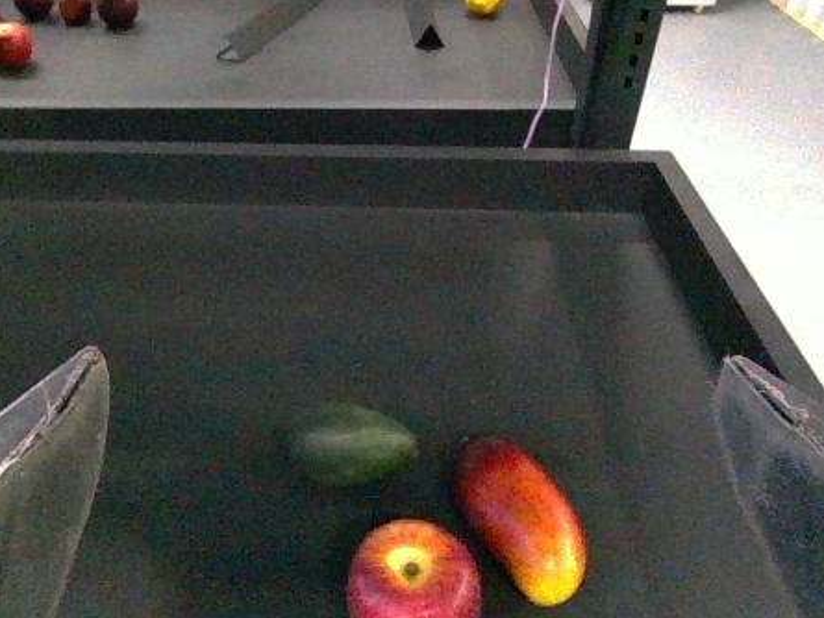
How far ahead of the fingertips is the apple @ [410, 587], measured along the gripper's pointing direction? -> approx. 18.2 cm
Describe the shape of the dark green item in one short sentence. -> It is an elongated oval that narrows towards its ends.
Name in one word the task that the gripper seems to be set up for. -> Picking
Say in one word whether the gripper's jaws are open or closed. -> Open
